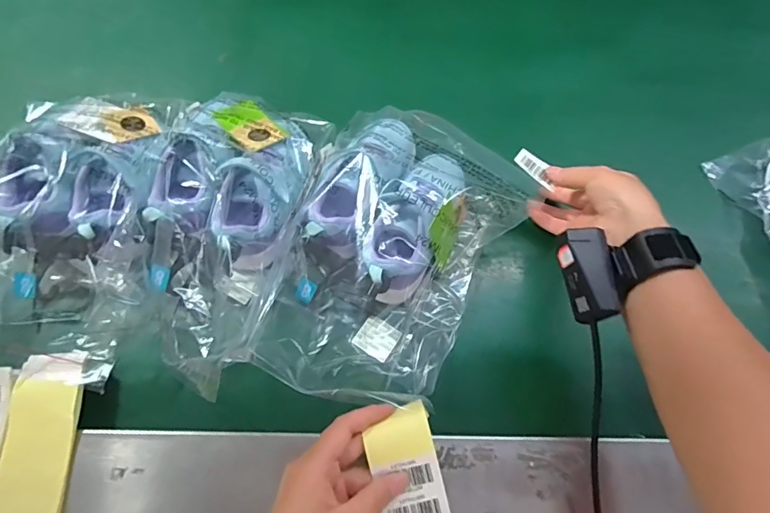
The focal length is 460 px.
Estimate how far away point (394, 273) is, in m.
0.402
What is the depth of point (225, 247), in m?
0.400
